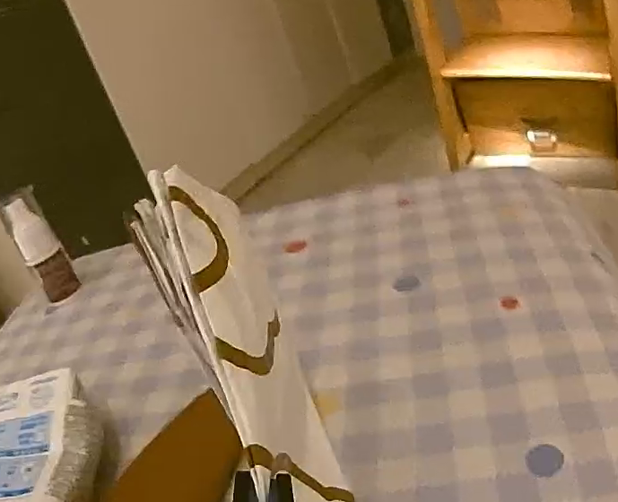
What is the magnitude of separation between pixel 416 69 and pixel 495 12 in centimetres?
105.5

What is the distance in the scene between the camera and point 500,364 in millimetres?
229

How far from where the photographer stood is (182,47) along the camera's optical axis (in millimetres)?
1409

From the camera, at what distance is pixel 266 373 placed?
13.4 cm

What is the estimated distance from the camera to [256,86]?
167.6cm

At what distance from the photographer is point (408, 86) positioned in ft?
7.31

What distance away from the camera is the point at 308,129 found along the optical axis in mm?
1914

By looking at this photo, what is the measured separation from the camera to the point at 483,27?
56.55 inches

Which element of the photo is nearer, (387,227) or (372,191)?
(387,227)

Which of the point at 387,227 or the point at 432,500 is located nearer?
the point at 432,500

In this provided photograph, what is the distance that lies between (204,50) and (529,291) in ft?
4.61

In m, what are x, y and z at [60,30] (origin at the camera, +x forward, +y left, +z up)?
(1.095, 0.537, 0.523)

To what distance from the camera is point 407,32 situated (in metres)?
2.55

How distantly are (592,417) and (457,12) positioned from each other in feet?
5.00

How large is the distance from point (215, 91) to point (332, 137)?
20.29 inches

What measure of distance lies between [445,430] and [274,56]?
1.70 m

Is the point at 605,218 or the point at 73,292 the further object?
the point at 605,218

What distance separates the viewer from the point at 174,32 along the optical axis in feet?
4.54

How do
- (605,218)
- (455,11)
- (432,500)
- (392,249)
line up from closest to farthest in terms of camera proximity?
(432,500), (392,249), (605,218), (455,11)

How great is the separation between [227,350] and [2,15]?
3.863 feet

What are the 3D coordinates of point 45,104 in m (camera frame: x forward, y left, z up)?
(1.084, 0.558, 0.342)

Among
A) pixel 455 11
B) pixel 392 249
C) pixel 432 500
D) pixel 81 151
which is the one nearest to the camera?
pixel 432 500

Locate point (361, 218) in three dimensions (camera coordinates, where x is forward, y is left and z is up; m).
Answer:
(0.385, -0.037, 0.023)
